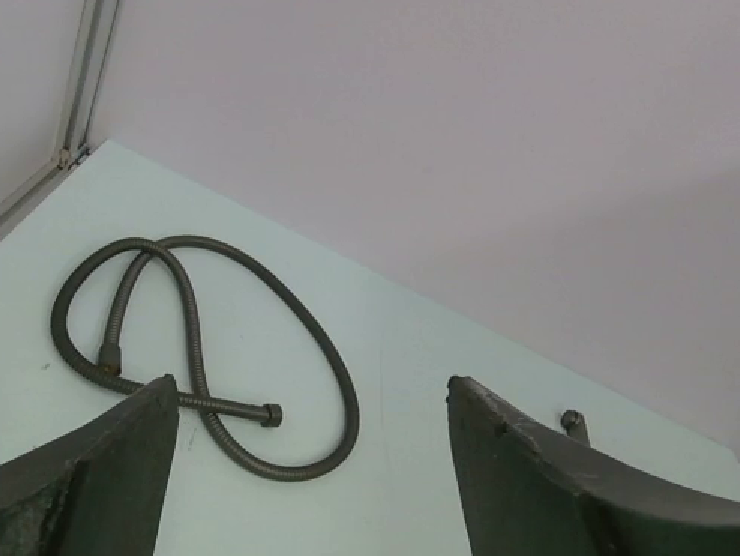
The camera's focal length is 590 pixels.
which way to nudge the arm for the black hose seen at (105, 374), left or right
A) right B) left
B
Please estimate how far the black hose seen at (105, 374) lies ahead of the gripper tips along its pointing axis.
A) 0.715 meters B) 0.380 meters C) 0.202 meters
C
